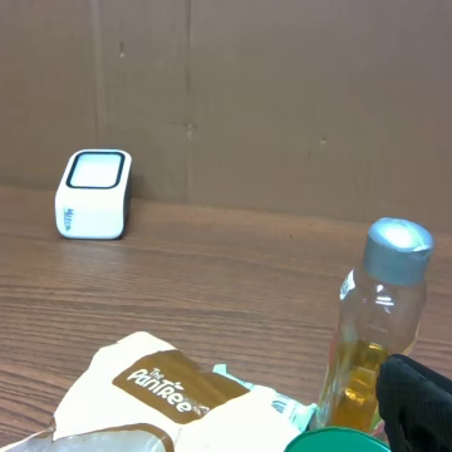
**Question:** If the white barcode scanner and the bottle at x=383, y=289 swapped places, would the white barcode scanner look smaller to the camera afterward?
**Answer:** No.

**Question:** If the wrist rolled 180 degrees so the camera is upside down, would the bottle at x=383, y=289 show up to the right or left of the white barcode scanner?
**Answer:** Left.

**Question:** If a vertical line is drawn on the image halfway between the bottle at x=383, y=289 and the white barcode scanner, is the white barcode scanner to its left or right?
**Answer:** Left.

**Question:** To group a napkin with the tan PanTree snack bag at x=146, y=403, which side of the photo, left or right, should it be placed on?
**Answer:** Left.

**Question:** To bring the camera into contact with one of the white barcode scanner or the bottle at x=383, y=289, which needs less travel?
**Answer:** The bottle.

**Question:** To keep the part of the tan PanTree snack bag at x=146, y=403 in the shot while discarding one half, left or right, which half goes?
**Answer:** Right.

